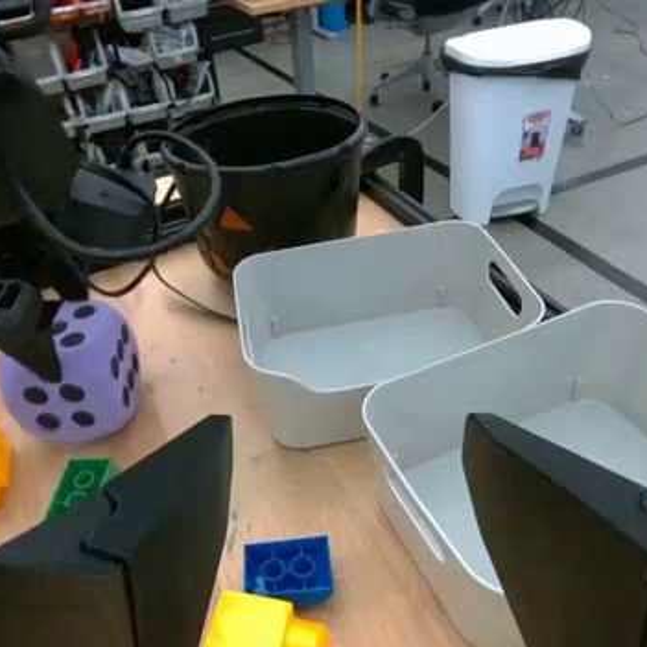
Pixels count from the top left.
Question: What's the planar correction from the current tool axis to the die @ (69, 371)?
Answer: Move 156 mm left and 104 mm down.

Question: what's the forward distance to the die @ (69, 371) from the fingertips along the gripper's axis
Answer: About 264 mm, forward only.

